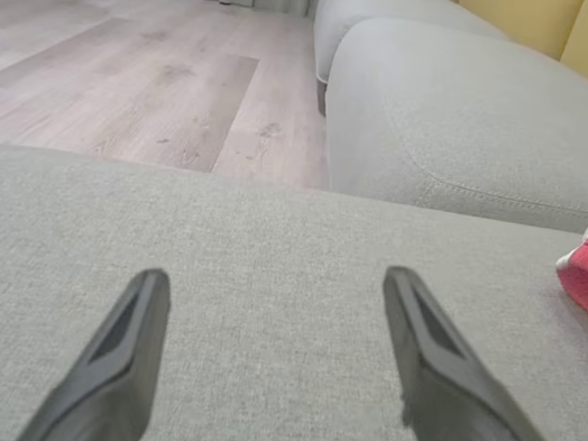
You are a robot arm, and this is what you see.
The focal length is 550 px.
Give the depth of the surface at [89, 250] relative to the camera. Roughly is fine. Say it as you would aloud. two hundred eighty-nine millimetres
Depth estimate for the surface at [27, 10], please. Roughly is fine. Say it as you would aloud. two thousand three hundred fifty-eight millimetres
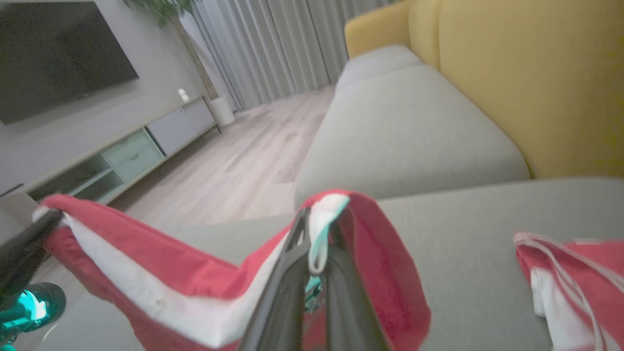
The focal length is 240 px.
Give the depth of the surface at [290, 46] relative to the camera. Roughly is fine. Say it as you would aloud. three thousand two hundred fifty-five millimetres
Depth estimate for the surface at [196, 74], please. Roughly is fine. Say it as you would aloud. three thousand one hundred twenty-one millimetres
